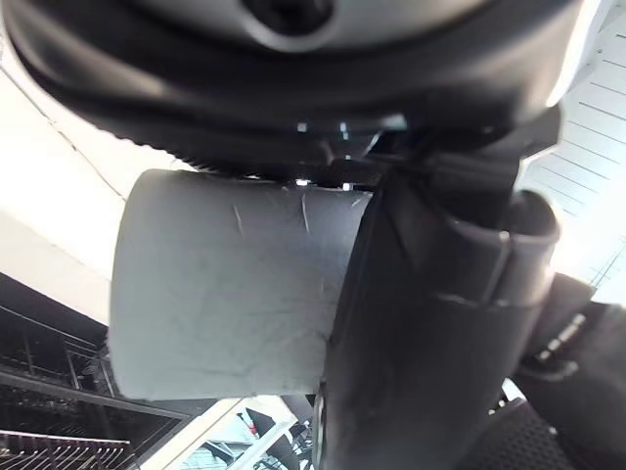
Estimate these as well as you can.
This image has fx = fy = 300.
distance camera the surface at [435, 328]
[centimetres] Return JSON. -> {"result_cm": 5.6}
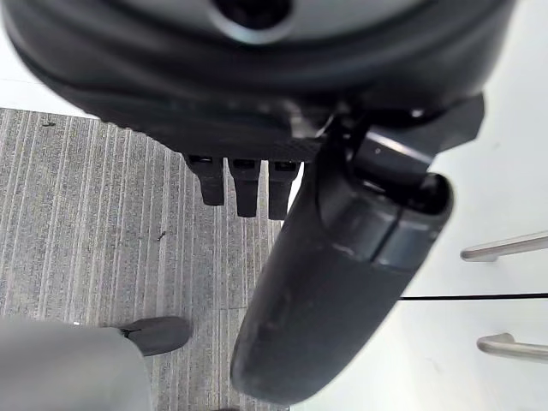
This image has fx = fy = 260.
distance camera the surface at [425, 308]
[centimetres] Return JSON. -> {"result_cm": 23.8}
